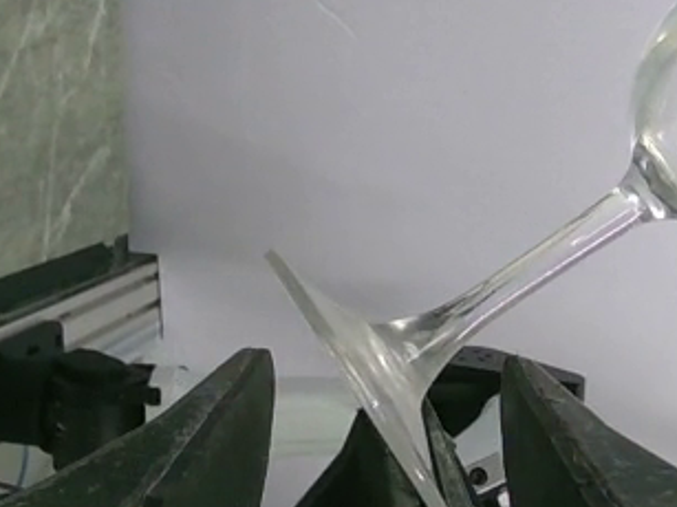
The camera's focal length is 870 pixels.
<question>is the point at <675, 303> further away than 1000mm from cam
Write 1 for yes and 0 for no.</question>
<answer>0</answer>
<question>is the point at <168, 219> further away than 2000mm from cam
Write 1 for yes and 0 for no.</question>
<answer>0</answer>
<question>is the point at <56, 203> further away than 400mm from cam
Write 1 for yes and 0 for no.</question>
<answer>1</answer>
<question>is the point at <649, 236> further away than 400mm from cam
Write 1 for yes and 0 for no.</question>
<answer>1</answer>
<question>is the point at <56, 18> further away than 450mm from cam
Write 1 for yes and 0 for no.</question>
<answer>1</answer>
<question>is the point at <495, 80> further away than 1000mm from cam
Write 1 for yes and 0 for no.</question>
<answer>0</answer>
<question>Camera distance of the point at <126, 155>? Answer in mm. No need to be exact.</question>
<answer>863</answer>
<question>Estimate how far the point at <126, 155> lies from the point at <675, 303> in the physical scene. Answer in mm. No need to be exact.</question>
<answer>555</answer>
